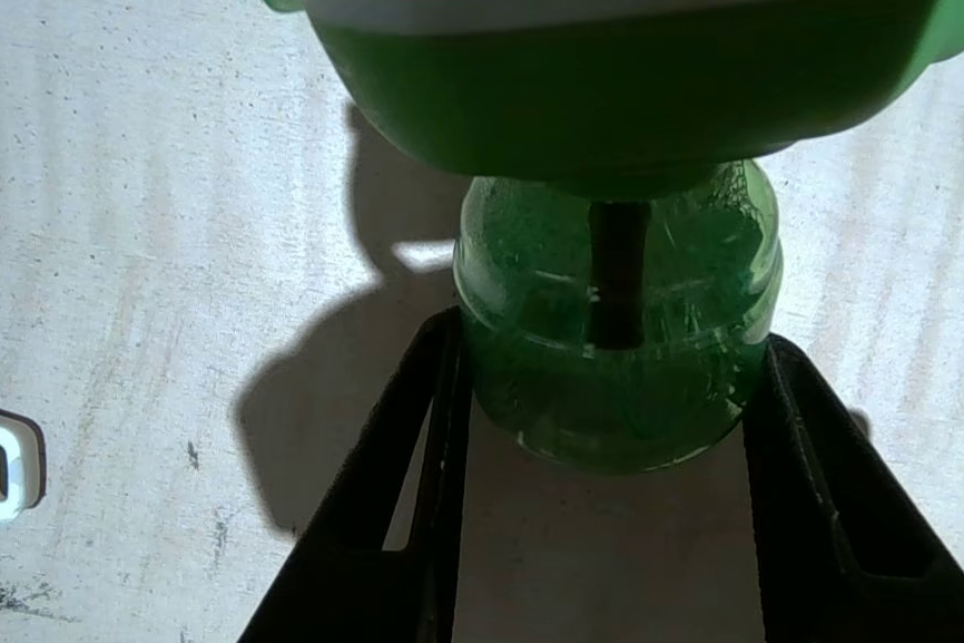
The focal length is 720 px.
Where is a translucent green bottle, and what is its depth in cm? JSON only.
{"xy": [616, 289], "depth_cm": 9.8}
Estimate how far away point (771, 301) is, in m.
0.112
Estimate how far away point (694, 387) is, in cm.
10.9
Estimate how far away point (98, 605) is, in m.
0.147
